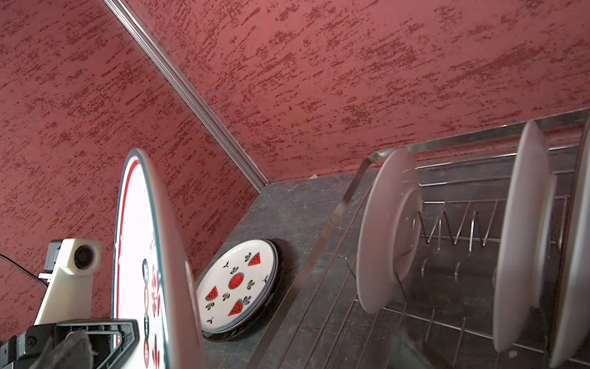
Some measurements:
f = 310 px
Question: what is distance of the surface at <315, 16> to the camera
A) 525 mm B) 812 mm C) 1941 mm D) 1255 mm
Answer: A

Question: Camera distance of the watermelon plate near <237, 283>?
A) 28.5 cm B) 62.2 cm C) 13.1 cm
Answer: B

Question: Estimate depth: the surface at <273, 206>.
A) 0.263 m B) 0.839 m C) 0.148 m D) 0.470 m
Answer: B

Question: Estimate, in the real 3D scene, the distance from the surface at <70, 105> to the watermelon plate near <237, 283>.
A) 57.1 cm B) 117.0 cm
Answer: A

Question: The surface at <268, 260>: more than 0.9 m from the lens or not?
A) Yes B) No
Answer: B

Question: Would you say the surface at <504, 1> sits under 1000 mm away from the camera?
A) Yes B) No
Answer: A

